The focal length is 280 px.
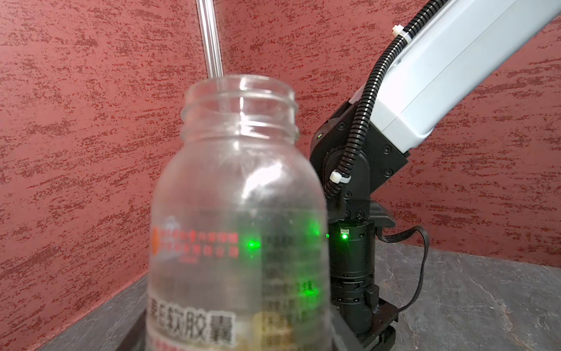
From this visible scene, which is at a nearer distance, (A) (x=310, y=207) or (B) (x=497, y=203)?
(A) (x=310, y=207)

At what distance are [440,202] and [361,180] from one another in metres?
0.504

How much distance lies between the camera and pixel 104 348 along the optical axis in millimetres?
418

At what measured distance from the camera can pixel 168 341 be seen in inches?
2.39

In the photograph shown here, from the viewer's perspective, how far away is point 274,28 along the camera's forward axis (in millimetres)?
706

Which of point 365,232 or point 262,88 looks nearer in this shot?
point 262,88

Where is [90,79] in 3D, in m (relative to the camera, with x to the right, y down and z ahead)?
(-0.365, -0.172, 0.488)

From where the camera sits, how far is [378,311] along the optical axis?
0.323 metres

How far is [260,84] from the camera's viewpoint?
0.074 m

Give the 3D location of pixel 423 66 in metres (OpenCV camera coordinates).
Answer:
(0.103, -0.076, 0.225)

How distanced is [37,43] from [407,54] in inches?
21.35

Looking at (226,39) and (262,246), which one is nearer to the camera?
(262,246)

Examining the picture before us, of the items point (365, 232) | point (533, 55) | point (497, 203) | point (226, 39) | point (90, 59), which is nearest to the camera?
point (365, 232)

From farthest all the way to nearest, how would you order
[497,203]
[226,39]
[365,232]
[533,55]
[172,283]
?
[226,39] > [497,203] > [533,55] > [365,232] > [172,283]

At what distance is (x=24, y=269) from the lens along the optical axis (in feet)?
1.363

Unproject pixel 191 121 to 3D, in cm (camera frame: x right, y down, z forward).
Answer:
(-2.4, -1.4, 7.4)

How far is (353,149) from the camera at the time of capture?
224 mm

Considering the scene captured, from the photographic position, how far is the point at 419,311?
1.530 ft

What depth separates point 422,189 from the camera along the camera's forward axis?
0.664 meters

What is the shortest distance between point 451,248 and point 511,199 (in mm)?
142

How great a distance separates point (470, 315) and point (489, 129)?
0.315 metres

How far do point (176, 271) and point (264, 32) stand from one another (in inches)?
29.61

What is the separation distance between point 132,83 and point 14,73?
215 mm
